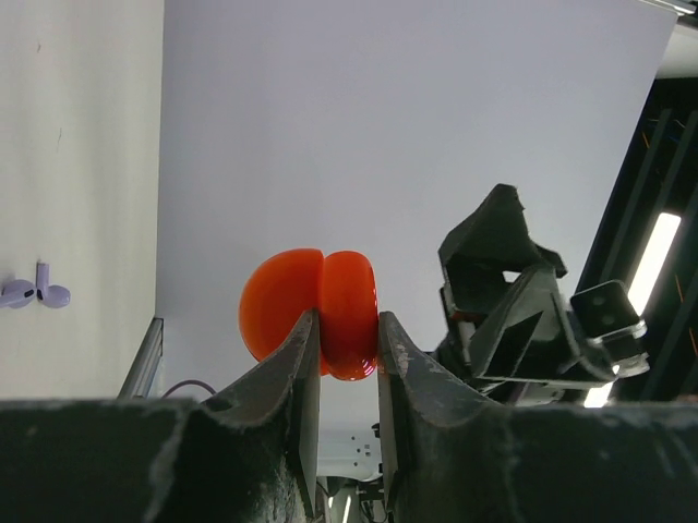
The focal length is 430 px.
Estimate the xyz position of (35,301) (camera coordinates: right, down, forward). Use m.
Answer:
(-0.205, 0.026, 0.269)

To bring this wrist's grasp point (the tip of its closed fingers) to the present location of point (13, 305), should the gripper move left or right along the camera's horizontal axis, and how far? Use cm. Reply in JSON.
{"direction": "left", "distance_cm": 18.6}

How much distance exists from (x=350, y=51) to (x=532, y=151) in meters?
0.415

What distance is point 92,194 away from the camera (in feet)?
1.174

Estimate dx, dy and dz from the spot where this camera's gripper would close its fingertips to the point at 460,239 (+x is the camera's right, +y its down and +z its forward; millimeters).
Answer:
(74, -34, 141)

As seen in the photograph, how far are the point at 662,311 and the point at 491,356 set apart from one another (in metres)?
2.432

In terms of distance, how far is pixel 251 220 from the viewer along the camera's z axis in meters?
0.764

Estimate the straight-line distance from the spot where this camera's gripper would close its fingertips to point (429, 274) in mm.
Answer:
760

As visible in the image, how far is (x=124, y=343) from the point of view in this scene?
0.526m

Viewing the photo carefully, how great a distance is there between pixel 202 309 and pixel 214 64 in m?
0.429

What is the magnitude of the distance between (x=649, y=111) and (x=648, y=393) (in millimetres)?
1476

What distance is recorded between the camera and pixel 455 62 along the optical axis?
0.755 meters

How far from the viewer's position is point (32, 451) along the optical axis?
0.032 m

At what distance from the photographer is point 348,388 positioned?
896mm

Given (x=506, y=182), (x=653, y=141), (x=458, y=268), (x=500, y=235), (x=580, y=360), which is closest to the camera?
(x=580, y=360)

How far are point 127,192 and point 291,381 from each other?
18.44 inches

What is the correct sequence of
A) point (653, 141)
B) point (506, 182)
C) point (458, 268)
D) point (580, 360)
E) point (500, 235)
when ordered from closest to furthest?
point (580, 360) < point (500, 235) < point (458, 268) < point (506, 182) < point (653, 141)

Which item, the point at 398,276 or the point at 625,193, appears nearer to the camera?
the point at 398,276

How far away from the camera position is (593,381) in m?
0.267

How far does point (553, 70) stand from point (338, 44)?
0.420 metres

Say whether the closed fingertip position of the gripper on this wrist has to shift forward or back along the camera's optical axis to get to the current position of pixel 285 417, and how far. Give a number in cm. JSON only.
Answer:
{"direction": "back", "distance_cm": 8.8}

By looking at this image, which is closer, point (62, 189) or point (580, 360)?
point (580, 360)

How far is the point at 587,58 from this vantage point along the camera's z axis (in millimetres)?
813

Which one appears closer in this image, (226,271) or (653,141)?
(226,271)

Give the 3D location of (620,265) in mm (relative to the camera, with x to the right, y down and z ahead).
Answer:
(1423, 25, 2271)

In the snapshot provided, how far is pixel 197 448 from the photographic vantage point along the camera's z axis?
34 mm

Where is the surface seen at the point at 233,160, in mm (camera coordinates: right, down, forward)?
(-207, -170, 721)
